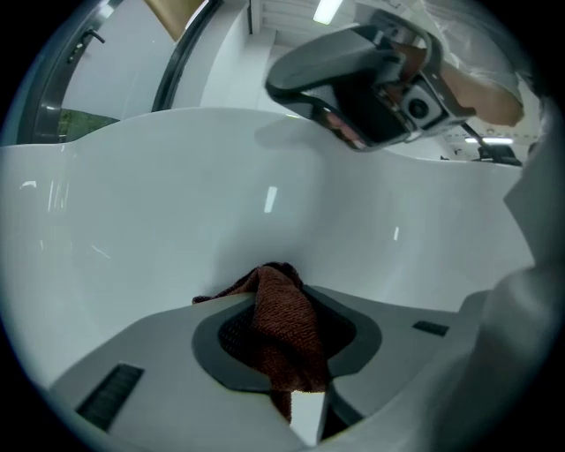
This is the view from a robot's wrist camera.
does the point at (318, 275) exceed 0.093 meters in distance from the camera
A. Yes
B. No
A. Yes
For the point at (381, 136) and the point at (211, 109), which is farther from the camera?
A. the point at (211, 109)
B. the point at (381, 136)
A. the point at (211, 109)
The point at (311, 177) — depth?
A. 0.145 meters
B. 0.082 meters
A. 0.145 meters
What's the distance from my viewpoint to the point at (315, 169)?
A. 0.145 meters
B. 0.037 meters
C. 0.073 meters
A. 0.145 meters
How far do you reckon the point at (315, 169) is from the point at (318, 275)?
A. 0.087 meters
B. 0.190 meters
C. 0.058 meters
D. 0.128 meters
D. 0.128 meters
